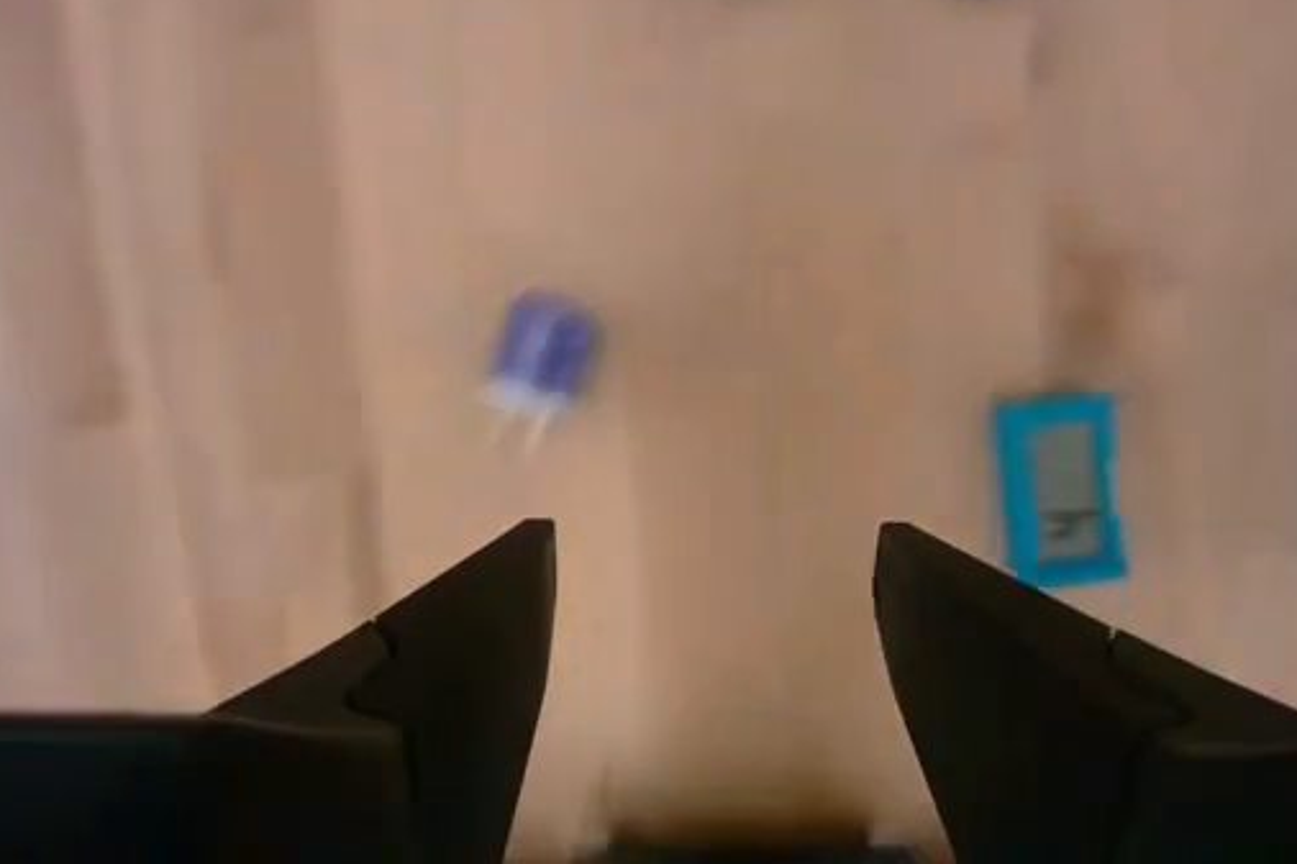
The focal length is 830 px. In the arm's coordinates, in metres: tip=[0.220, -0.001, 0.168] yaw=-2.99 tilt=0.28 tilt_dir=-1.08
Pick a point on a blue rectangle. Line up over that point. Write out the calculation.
Blue rectangle: at (1029, 419)
Spot straight below the gripper: (716, 421)
Offset right in the picture ≈ 0.107 m
Offset up in the picture ≈ 0.002 m
Picture right, in the arm's axes = (cos(yaw), sin(yaw)) = (cos(-2.99), sin(-2.99)) = (-0.989, -0.151)
Picture up, in the arm's axes = (-sin(yaw), cos(yaw)) = (0.151, -0.989)
Move = offset right · picture right + offset up · picture up = 0.107 · (-0.989, -0.151) + 0.002 · (0.151, -0.989) = (-0.106, -0.018) m
New position = tip + move = (0.220, -0.001) + (-0.106, -0.018) = (0.114, -0.019) m
Distance to move = √((-0.106)² + (-0.018)²) = 0.108 m
Lined up before the move (within 0.02 m)? 0.108 ≥ 0.02, so no
